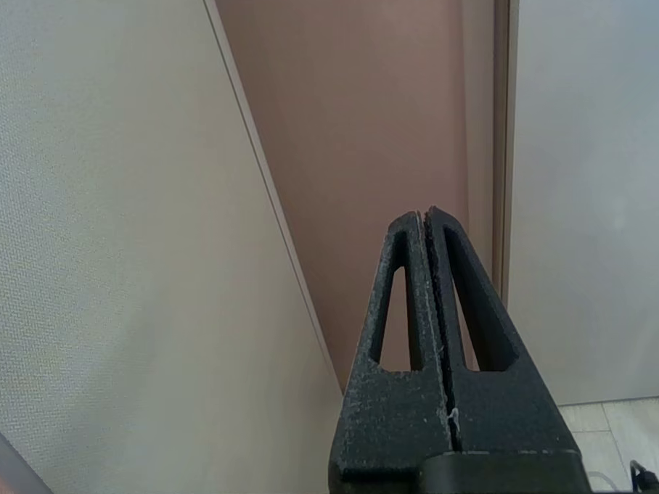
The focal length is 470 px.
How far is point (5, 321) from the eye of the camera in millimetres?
232

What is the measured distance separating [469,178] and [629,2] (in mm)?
263

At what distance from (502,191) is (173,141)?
409 mm

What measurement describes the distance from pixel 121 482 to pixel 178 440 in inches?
2.48

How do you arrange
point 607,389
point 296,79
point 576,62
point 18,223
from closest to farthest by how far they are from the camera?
point 18,223
point 576,62
point 296,79
point 607,389

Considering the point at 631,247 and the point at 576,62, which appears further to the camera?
the point at 631,247

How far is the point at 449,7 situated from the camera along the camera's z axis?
1.684 feet

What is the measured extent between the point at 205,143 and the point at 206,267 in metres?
0.112

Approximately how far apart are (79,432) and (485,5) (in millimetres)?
532

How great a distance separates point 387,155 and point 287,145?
0.137 meters

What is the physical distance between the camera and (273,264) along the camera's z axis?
1.921 ft

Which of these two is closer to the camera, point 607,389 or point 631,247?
point 631,247

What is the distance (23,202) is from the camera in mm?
248

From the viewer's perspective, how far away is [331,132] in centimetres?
63.0

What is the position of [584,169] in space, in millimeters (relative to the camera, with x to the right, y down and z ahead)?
(315, -96, 552)

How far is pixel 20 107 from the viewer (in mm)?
252

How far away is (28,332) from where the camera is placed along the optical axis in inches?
9.56

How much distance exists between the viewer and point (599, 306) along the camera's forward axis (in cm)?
67.0

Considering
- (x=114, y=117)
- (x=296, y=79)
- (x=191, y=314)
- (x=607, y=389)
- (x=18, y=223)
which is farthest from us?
(x=607, y=389)

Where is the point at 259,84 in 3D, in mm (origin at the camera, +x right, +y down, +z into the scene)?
(-87, -205, 608)

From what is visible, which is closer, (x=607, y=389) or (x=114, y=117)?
(x=114, y=117)

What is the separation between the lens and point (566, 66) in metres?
0.489

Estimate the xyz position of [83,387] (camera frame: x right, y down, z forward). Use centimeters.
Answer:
(-13.3, 7.7, 27.2)
